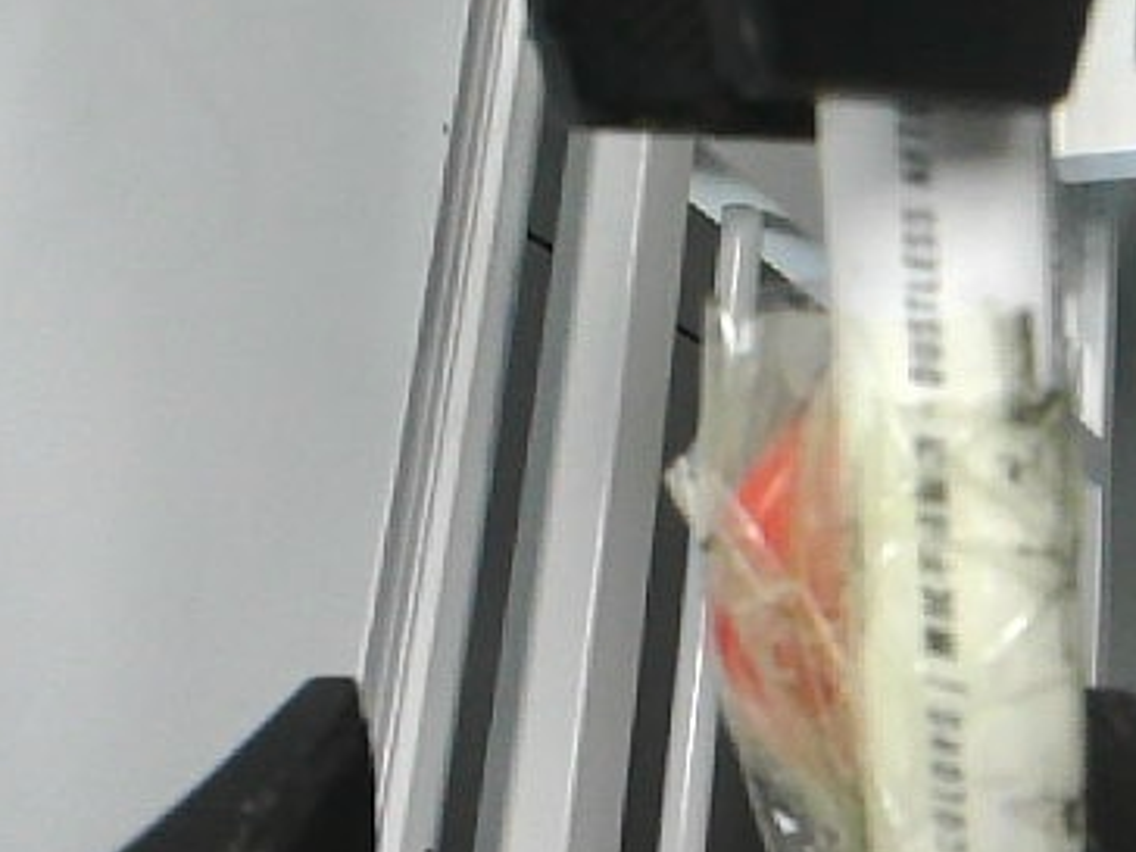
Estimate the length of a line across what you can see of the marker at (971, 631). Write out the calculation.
True size ≈ 1.4 cm
Edges: (857, 637), (1075, 626)
Size in the image = sqrt((1075 - 857)^2 + (637 - 626)^2) = 218 px
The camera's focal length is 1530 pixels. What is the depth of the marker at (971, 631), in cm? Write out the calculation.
Depth = focal length * true size / size in the image = 1530 * 1.4 / 218 = 9.8 cm
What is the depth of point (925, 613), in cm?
9.9
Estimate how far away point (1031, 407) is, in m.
0.10
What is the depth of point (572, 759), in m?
0.27
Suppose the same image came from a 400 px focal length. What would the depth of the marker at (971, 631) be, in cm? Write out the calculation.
Depth = focal length * true size / size in the image = 400 * 1.4 / 218 = 2.6 cm
